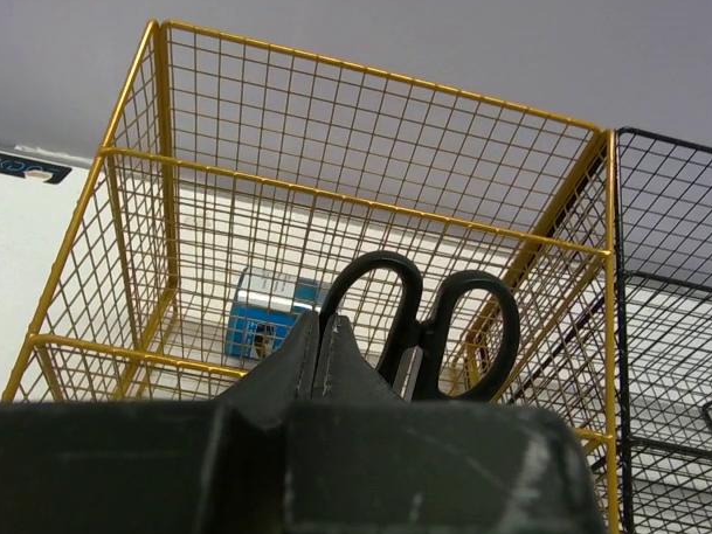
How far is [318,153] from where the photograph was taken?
512 mm

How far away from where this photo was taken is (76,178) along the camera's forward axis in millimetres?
490

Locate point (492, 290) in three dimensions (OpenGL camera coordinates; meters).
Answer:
(0.042, -0.007, -0.143)

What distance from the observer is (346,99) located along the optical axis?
471mm

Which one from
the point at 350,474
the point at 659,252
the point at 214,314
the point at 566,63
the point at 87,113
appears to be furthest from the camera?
the point at 659,252

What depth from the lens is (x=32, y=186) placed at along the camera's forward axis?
0.47 m

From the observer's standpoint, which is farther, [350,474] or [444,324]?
[444,324]

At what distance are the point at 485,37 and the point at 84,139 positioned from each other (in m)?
0.45

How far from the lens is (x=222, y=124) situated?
1.622 ft

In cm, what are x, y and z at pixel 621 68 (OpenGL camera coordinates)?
(25.0, 18.7, -43.8)

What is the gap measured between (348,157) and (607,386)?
0.37 meters

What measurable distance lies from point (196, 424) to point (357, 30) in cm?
45.6

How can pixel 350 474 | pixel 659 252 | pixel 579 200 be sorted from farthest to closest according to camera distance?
pixel 659 252, pixel 579 200, pixel 350 474

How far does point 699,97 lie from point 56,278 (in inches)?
21.93

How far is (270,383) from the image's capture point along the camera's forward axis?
0.09 meters

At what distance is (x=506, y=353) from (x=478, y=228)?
104mm

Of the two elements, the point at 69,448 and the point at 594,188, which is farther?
the point at 594,188

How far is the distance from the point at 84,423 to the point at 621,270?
0.26m

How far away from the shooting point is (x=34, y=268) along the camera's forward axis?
39.3cm

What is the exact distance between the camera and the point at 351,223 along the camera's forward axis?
0.53m

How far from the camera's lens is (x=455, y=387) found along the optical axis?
0.39 metres

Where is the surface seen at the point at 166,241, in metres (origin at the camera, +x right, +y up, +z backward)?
(-0.138, 0.019, -0.330)

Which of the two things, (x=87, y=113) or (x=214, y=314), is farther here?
(x=87, y=113)
